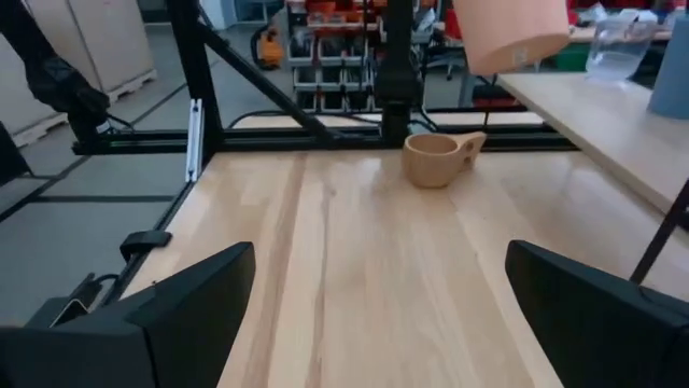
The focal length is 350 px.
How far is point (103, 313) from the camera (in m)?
0.062
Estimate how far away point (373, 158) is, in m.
0.654
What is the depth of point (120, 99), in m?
3.538
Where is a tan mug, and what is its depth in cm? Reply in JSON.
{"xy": [438, 155], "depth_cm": 53.1}
